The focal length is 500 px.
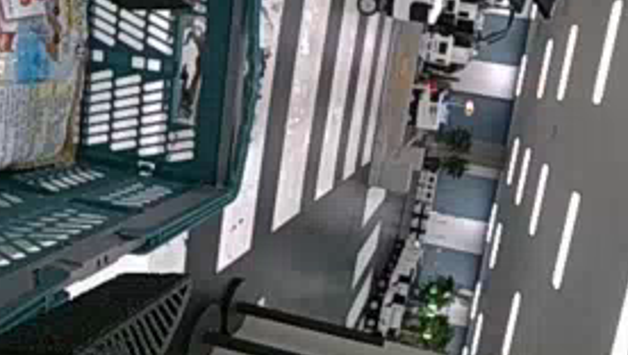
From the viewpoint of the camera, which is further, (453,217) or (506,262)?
(453,217)

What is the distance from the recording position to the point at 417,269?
1248.6cm

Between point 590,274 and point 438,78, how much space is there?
6.004 meters

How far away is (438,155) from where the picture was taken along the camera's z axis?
47.093 ft

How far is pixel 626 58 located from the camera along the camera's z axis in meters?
4.798

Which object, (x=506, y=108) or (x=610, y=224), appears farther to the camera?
(x=506, y=108)

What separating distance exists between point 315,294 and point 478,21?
7.180 meters

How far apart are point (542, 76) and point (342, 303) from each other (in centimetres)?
653.6

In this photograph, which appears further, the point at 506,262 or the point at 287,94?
the point at 506,262

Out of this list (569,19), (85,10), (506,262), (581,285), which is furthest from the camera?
(506,262)

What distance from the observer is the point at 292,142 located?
3.332 m

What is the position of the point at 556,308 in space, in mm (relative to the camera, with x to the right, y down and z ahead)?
(3001, 1626, 5898)

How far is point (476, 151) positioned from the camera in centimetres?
1410.4

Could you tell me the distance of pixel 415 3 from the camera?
4044 mm

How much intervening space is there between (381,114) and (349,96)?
1989mm

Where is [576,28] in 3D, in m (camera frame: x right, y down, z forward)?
(4.241, -2.403, 7.355)

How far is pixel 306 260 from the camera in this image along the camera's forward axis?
4.393 meters

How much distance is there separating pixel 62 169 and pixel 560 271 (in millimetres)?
6508

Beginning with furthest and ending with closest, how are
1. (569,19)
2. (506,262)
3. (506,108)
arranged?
1. (506,108)
2. (506,262)
3. (569,19)

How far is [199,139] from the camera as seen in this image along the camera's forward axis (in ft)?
1.347

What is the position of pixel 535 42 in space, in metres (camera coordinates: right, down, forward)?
(5.520, -3.365, 11.498)

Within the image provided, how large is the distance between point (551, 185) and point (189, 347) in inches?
259.34

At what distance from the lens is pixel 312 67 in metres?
3.421
